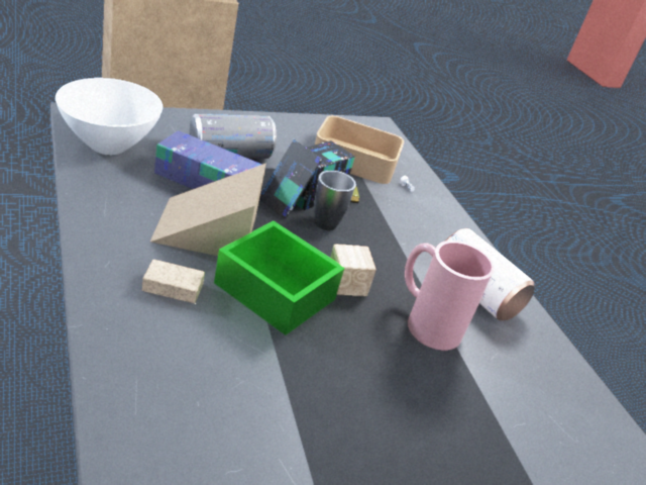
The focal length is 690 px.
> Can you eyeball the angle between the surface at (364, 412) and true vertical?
90 degrees
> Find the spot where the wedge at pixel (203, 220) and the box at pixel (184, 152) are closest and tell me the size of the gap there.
0.4 in
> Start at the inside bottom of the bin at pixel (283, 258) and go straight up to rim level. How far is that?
1.8 in
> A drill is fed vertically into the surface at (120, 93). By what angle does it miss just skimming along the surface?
24 degrees
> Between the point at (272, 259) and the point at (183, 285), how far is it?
5.4 in
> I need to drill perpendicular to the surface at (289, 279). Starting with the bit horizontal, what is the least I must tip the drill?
90 degrees
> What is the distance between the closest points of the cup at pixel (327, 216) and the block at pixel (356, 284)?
3.2 in
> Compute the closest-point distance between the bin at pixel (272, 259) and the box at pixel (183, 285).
0.5 in
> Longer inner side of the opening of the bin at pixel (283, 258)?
4.0 in
